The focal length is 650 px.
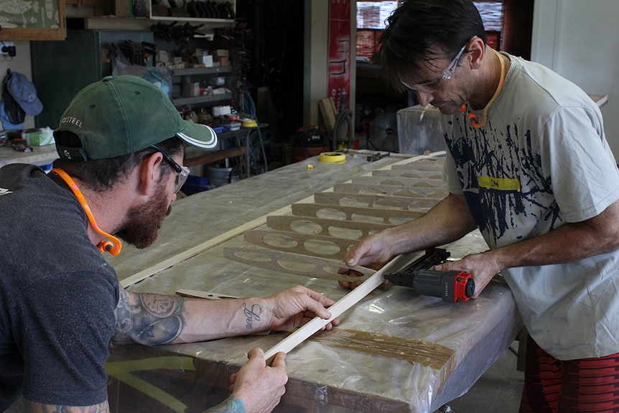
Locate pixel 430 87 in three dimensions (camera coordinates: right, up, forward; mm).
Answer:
(384, 379, 2055)

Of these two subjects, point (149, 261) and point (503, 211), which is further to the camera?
point (149, 261)

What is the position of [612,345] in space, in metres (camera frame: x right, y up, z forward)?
(0.96, -0.44, 2.05)

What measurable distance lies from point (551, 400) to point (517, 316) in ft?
1.14

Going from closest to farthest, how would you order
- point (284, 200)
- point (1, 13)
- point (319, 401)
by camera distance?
point (319, 401) → point (284, 200) → point (1, 13)

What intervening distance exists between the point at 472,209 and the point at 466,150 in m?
0.24

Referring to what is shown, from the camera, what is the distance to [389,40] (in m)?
2.05

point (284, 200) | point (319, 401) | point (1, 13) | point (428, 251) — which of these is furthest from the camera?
point (1, 13)

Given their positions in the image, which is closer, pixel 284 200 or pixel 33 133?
pixel 284 200

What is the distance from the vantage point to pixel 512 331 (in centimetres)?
239

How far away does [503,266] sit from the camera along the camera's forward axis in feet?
6.99

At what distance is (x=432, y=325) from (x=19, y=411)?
1427 mm

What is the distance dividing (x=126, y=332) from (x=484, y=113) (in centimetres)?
132

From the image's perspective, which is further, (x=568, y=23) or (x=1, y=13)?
(x=568, y=23)

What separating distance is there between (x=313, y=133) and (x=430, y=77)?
628 centimetres

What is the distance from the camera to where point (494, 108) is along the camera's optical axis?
6.87 ft

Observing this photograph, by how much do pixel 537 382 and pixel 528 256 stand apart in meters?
0.62

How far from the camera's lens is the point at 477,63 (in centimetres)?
203

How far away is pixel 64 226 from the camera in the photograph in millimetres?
1417

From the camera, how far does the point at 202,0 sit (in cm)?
721

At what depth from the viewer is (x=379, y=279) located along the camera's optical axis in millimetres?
2330

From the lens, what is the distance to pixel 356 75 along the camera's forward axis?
1285cm

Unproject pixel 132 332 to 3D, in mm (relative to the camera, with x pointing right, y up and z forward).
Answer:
(-520, -371, 1900)
